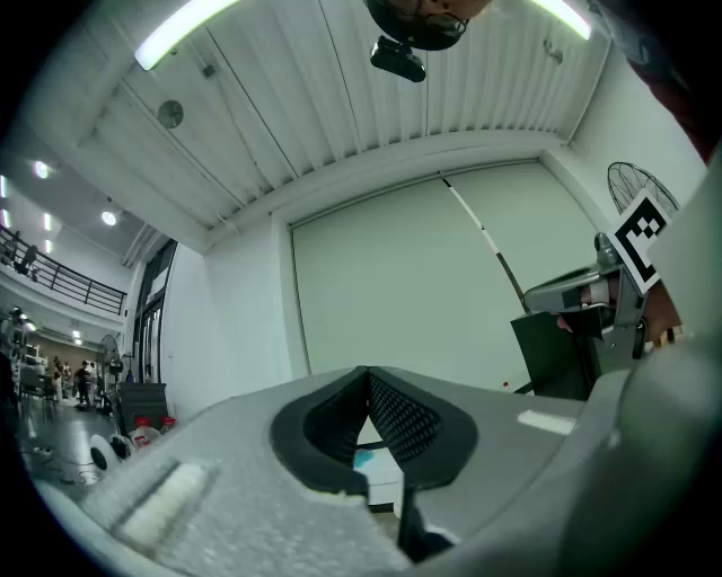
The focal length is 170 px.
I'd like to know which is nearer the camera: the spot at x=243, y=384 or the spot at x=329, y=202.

spot at x=243, y=384

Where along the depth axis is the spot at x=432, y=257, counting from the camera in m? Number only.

1.26

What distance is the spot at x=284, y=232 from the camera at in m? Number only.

1.59

